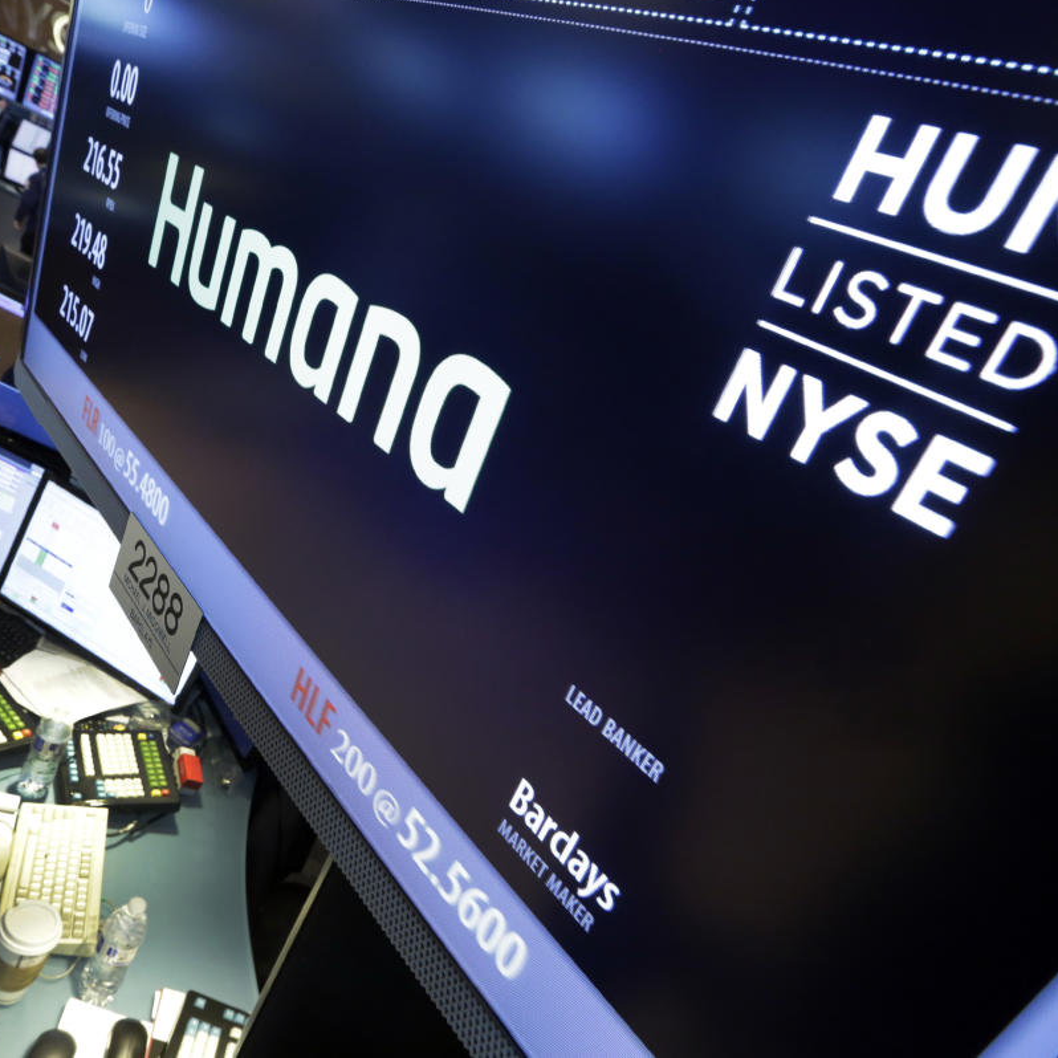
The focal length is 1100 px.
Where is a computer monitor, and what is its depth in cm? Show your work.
Position in the image: (78, 587)
Opposite edges: (31, 509), (169, 703)
Apparent size = sqrt((169 - 31)^2 + (703 - 509)^2) = 238 px
Real size ≈ 42.8 cm
Depth = focal length * real size / apparent size = 1100 * 42.8 / 238 = 197.8 cm
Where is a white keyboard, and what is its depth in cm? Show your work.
Position in the image: (60, 867)
Opposite edges: (48, 804), (73, 953)
Apparent size = sqrt((73 - 48)^2 + (953 - 804)^2) = 151 px
Real size ≈ 21.5 cm
Depth = focal length * real size / apparent size = 1100 * 21.5 / 151 = 156.6 cm
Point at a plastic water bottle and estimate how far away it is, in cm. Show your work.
Position in the image: (113, 953)
Opposite edges: (90, 1002), (139, 899)
Apparent size = sqrt((139 - 90)^2 + (1002 - 899)^2) = 114 px
Real size ≈ 15.1 cm
Depth = focal length * real size / apparent size = 1100 * 15.1 / 114 = 145.7 cm
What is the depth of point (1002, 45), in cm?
57.5
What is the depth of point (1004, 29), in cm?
57.4
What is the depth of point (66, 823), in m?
1.631
